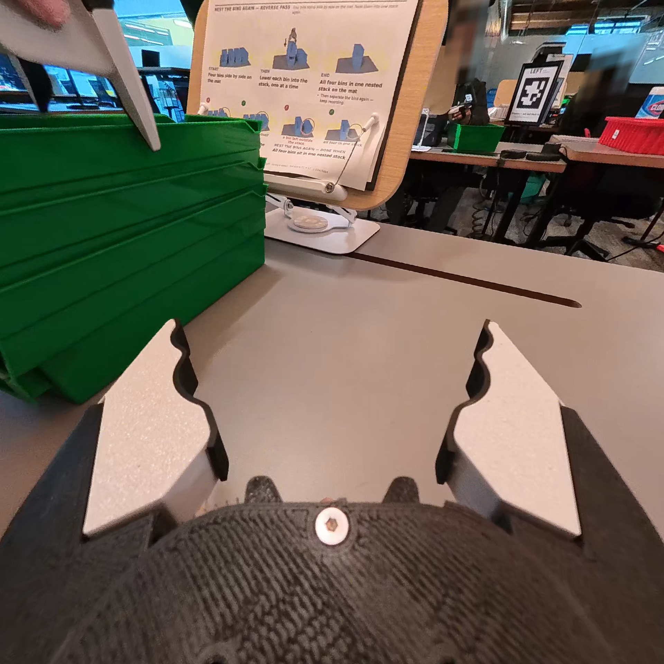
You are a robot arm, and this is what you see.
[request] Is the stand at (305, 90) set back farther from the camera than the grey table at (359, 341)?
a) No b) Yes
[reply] b
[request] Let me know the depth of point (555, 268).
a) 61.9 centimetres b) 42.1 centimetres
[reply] b
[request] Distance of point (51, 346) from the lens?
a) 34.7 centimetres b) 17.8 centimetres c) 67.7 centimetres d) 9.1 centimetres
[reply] b
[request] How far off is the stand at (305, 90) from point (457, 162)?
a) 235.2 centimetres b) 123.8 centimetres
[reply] b
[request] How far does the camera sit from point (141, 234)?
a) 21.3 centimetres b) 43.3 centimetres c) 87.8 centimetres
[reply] a
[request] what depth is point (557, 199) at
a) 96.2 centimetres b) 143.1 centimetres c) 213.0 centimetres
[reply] b
